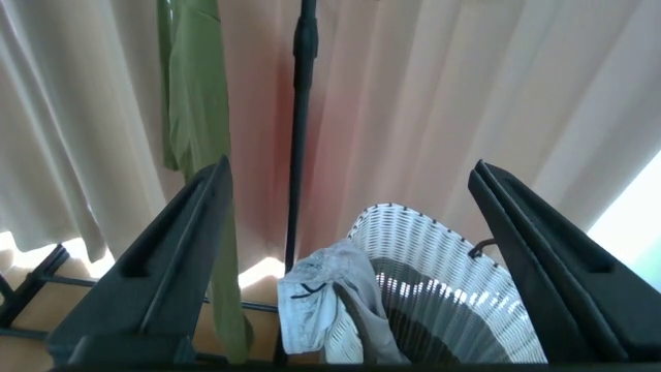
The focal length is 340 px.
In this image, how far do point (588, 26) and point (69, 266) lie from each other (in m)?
1.388

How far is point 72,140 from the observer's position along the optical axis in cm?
73.3

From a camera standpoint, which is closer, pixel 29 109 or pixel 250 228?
pixel 29 109

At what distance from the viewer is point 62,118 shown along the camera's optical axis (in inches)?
27.37

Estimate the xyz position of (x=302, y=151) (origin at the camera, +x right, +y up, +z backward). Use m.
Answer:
(-0.040, 0.057, -0.534)

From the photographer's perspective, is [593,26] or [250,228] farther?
[250,228]

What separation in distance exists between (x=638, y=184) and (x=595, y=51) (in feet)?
1.133

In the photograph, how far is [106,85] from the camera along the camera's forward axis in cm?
66.4

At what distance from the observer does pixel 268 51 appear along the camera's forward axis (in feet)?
2.133

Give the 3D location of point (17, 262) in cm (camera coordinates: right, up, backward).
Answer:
(-88.3, -21.6, -94.4)

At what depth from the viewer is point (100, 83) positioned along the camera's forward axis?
658 millimetres

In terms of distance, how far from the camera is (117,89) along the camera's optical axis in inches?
26.61

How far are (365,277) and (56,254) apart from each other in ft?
3.180

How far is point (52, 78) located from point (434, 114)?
2.579ft

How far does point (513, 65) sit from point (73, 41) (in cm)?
86.4

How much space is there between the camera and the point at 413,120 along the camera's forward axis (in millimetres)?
780

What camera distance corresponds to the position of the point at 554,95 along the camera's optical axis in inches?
30.05

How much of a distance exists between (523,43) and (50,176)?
3.621ft

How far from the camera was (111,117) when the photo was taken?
70.5 centimetres

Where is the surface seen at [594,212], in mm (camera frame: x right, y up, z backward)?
(684, -65, -849)
